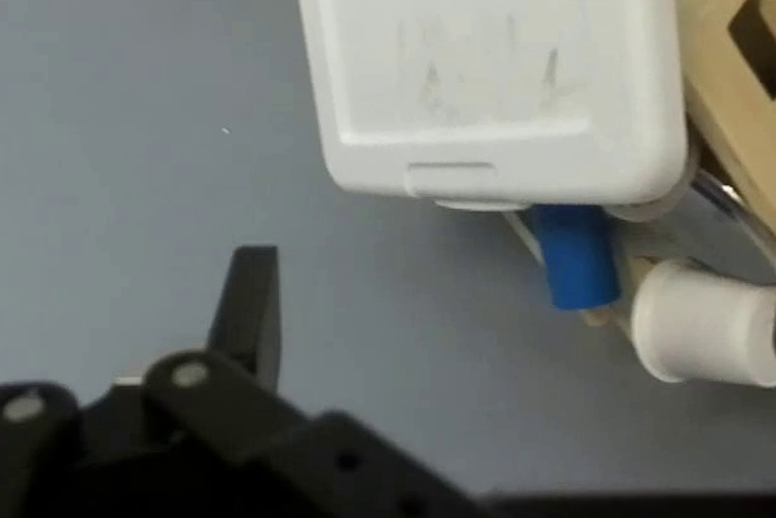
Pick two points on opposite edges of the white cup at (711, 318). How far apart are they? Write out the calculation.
Actual size ≈ 3.9 cm
Edges: (709, 380), (714, 274)
Apparent size = √((714 − 709)² + (380 − 274)²) = 106 px
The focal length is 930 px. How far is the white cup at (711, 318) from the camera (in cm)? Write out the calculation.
Distance = focal length × actual size / apparent size = 930 × 3.9 / 106 = 34.2 cm
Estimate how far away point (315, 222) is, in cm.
62.3
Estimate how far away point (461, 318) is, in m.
0.589
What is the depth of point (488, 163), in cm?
32.4
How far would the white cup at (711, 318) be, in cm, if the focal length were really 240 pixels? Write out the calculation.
Distance = focal length × actual size / apparent size = 240 × 3.9 / 106 = 8.8 cm
